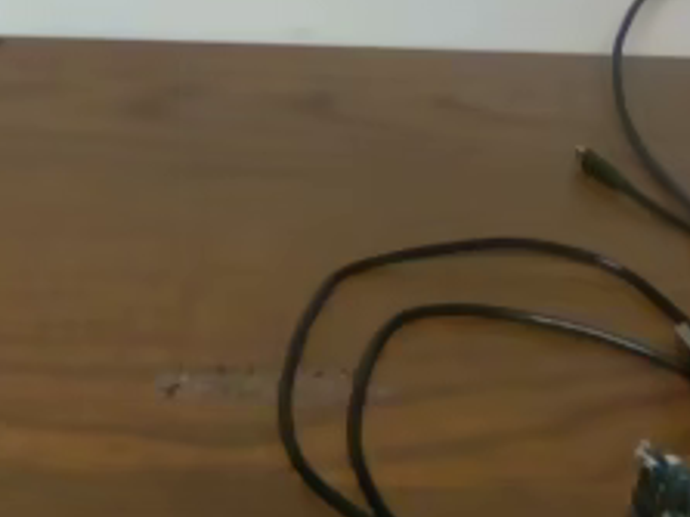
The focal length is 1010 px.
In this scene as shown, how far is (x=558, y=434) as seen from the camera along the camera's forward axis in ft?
1.203

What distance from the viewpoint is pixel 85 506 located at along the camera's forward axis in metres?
0.304

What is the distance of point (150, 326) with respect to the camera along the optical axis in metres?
0.379

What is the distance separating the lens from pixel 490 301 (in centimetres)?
42.4

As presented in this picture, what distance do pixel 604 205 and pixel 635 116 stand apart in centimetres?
10.6

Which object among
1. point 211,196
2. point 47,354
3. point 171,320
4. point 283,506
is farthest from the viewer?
point 211,196

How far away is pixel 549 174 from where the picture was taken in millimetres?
520

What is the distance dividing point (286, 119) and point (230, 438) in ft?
0.774

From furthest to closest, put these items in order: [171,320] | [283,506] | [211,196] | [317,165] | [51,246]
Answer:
[317,165] → [211,196] → [51,246] → [171,320] → [283,506]

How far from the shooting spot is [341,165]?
19.68 inches

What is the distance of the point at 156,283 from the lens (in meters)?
0.402

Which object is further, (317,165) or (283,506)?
(317,165)

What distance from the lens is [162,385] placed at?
35.3 cm

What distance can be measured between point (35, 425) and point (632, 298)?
24.6cm

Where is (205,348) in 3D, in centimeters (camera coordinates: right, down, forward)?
(-5.2, 3.3, 37.4)

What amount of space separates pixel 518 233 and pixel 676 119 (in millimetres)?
166

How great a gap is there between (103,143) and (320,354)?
0.582 ft

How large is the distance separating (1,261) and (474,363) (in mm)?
189

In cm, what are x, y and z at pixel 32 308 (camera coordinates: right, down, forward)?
(-12.0, 2.0, 37.7)

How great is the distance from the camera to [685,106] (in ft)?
1.984

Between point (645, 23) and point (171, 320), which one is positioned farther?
point (645, 23)

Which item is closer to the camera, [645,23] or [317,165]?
[317,165]

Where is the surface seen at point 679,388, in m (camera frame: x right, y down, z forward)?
(0.114, 0.046, 0.398)
